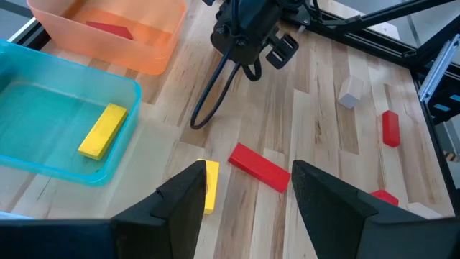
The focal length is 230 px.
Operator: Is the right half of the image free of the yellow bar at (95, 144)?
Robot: yes
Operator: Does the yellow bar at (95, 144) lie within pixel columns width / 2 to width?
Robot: no
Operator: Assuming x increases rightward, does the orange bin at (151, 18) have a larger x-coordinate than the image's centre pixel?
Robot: no
